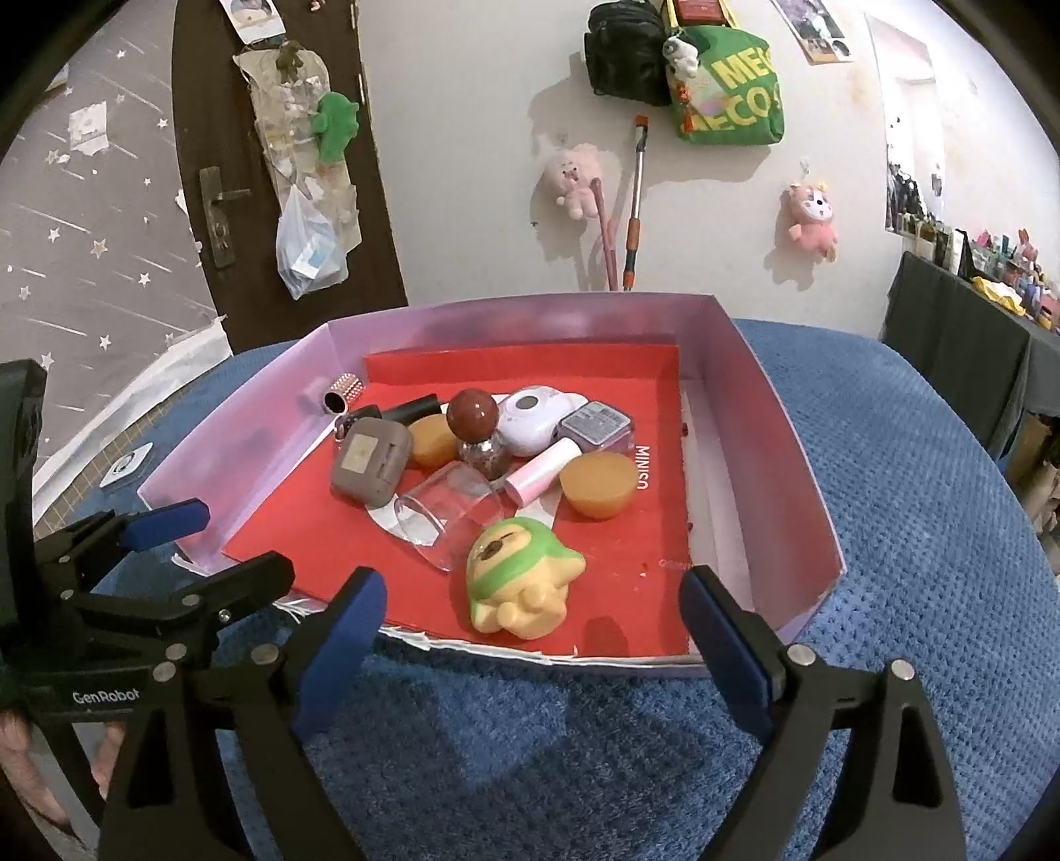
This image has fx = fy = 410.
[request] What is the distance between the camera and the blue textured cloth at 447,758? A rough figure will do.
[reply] 5 inches
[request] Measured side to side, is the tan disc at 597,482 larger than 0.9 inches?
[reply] Yes
